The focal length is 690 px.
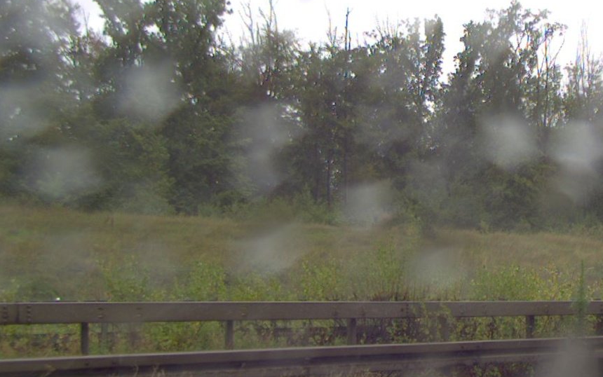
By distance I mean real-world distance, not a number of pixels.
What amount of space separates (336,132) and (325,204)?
10.0 m

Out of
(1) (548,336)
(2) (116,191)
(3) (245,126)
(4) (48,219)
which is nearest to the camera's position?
(1) (548,336)

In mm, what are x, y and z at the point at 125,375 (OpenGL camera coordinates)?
(-1572, -1625, -6350)

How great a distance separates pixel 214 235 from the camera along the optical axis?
36.8m

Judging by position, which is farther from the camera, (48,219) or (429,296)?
(48,219)

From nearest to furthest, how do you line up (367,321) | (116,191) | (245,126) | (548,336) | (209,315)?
(209,315) < (367,321) < (548,336) < (116,191) < (245,126)

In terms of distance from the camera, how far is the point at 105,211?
38164 mm

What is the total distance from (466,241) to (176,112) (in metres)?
23.0

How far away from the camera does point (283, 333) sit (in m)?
8.68

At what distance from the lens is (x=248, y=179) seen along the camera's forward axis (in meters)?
56.3

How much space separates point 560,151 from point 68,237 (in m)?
59.6

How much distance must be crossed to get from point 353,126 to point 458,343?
56.6 m

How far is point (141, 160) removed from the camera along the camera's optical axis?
4770 cm

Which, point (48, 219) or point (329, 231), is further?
point (329, 231)

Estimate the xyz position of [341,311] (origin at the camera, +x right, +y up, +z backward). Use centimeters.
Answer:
(44, -128, -744)

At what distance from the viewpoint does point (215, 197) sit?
43598mm

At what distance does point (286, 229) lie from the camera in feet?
129

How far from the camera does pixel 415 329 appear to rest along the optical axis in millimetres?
7675

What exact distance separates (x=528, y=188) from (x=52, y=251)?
43.2 m

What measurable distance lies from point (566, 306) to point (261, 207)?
140ft

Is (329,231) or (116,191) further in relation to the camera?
(116,191)

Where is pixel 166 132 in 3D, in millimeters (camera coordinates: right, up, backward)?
(-9482, 3744, -52301)

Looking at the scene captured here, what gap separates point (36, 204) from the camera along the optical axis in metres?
37.3
